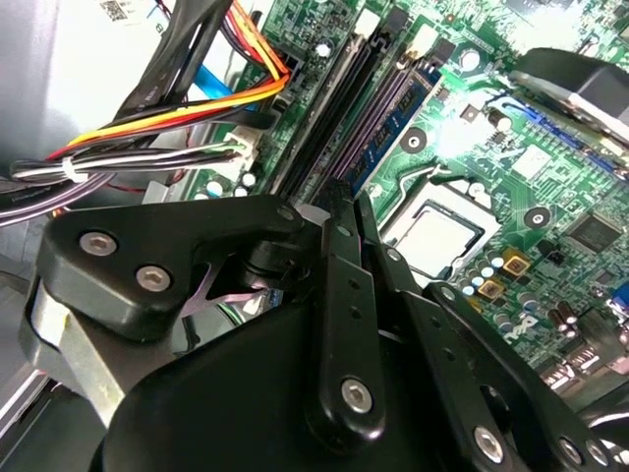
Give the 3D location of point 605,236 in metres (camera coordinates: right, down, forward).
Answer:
(0.146, 0.002, 0.192)

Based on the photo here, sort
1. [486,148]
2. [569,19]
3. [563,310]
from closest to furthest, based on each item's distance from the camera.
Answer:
1. [569,19]
2. [486,148]
3. [563,310]

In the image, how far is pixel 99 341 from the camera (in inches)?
2.72

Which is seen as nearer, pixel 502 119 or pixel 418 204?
pixel 502 119

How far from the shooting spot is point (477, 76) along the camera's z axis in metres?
0.161

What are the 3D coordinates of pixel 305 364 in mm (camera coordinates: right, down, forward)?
(-2, 25, 75)

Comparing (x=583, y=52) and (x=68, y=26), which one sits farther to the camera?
(x=68, y=26)

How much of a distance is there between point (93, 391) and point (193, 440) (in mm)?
26

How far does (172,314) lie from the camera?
0.240 feet

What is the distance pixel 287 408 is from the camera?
66 millimetres

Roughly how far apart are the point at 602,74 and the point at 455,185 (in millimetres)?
89

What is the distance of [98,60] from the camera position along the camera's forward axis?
187 millimetres

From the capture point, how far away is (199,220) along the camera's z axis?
0.315 ft

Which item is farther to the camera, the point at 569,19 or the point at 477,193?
the point at 477,193

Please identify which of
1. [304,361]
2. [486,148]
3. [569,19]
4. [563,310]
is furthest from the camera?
[563,310]

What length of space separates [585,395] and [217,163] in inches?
8.92

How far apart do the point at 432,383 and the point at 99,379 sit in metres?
0.062

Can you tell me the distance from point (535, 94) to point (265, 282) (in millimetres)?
115

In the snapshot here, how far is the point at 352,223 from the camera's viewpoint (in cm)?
13.5

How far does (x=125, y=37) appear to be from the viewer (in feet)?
0.595

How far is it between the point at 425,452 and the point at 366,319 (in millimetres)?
28

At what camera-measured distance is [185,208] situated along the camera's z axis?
0.320 feet

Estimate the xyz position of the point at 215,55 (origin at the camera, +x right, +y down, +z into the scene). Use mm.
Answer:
(-44, -80, 174)
